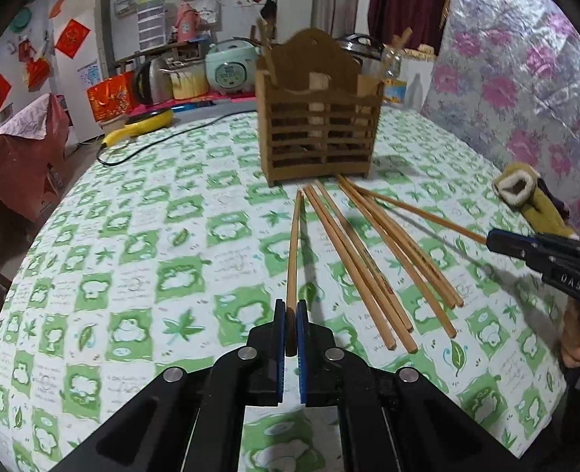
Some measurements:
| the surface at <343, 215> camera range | 25 cm. |
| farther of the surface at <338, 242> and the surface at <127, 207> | The surface at <127, 207>. |
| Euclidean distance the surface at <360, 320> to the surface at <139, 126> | 66 cm. |
